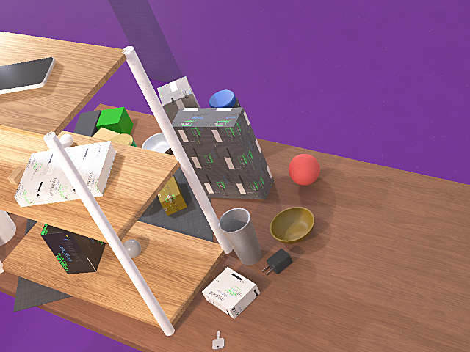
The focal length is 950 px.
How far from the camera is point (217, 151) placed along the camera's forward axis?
1.978m

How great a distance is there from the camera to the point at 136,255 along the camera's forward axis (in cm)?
201.7

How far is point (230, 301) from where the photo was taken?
1836 mm

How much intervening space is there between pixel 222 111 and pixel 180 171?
0.300 m

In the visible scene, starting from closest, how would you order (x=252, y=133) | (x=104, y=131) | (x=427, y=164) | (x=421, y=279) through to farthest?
(x=421, y=279) → (x=252, y=133) → (x=104, y=131) → (x=427, y=164)

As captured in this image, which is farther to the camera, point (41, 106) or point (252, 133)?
point (252, 133)

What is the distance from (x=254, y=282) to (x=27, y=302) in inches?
20.37

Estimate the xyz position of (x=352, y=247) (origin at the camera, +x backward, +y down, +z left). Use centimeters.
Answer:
(-187.2, 14.0, -23.1)

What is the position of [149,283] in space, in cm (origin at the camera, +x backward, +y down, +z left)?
(-196.3, 22.1, 17.6)

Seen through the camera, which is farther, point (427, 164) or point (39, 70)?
point (427, 164)

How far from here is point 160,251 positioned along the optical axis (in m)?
2.018

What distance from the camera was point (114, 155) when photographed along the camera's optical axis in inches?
73.53

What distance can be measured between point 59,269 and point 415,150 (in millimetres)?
1405

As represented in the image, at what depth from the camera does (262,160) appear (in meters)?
2.022

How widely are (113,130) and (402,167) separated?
108.4 cm

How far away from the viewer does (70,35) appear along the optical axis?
429.5 centimetres

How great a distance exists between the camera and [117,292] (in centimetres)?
197.3
